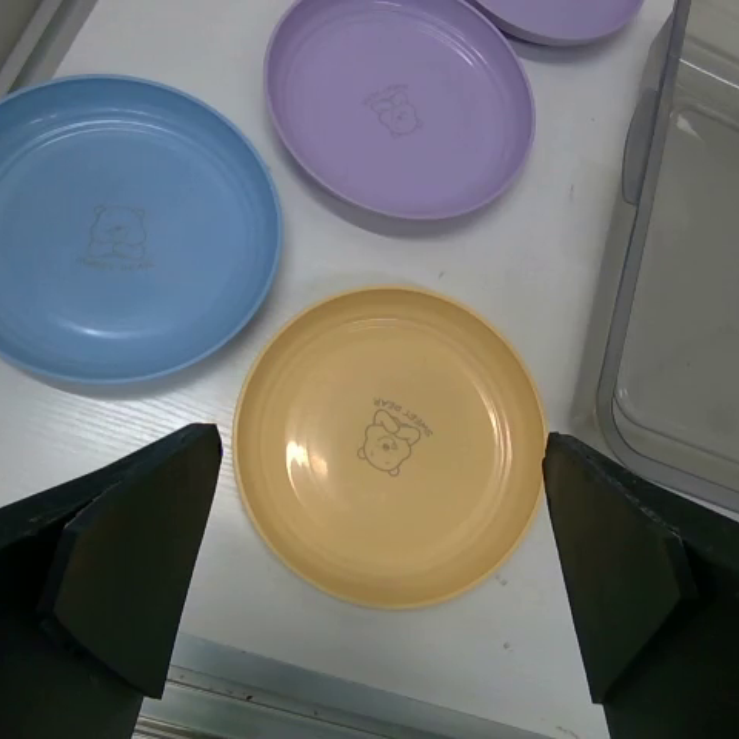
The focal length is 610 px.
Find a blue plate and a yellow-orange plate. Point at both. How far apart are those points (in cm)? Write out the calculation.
Blue plate: pixel (102, 224), depth: about 37.5 cm
Yellow-orange plate: pixel (390, 427), depth: about 39.2 cm
Offset across the image: about 22.1 cm
Depth offset = 39.2 - 37.5 = 1.7 cm
Total distance = sqrt(offset across the image^2 + depth offset^2) = sqrt(22.1^2 + 1.7^2) = 22.2 cm
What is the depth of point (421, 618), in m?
0.376
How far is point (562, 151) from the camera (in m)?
0.475
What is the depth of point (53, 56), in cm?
39.5
